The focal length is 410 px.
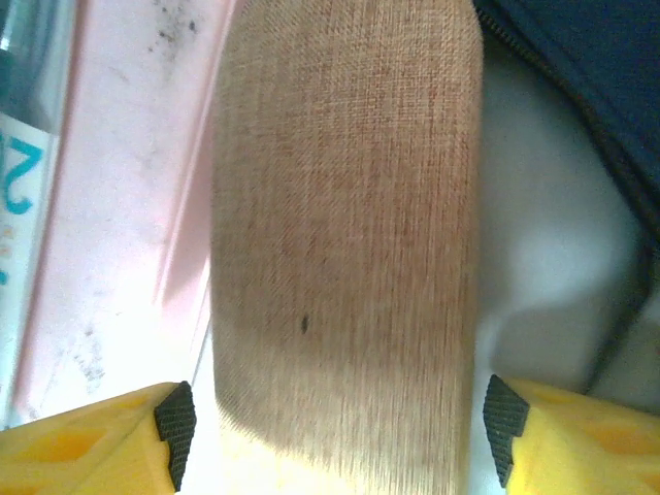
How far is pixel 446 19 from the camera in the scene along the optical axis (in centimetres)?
7.8

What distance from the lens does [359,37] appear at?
81 millimetres

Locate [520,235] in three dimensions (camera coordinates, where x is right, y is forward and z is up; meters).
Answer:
(0.046, 0.098, 0.004)

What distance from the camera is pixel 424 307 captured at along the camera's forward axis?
0.08 m

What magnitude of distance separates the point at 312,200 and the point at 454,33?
0.04m

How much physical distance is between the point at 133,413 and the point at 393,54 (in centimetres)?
8.4

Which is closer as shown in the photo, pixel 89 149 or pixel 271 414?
pixel 271 414

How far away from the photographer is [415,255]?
0.259 ft

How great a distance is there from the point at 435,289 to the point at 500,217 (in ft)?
0.11

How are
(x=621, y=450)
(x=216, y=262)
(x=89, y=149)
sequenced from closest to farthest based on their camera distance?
(x=621, y=450) → (x=216, y=262) → (x=89, y=149)

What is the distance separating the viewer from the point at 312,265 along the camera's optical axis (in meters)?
0.08

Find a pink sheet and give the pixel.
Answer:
[124,206]

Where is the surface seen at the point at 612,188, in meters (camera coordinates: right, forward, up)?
(0.064, 0.091, 0.014)

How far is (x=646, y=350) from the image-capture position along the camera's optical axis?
0.303 feet

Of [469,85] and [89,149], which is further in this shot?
[89,149]

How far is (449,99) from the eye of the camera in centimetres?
7.8

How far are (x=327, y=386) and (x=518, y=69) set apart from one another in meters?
0.08

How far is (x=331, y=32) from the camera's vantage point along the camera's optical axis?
3.24 inches

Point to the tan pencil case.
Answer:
(345, 206)
